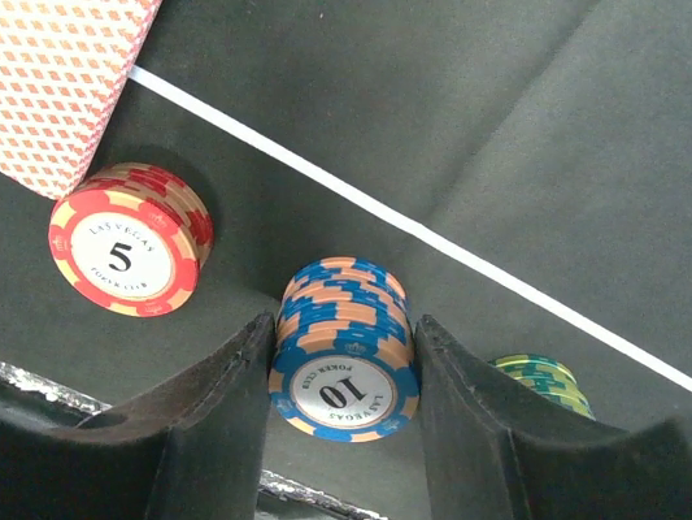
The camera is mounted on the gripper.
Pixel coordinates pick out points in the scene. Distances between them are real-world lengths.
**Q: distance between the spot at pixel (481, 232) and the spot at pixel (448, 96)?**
4.0 centimeters

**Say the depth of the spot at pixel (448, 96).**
12.5 centimeters

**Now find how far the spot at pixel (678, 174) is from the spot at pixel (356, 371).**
9.8 centimeters

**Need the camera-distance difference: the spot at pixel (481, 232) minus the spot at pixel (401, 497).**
-7.5 centimeters

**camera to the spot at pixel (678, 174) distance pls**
13.1 centimeters

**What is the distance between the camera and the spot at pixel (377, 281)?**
14.6 centimeters

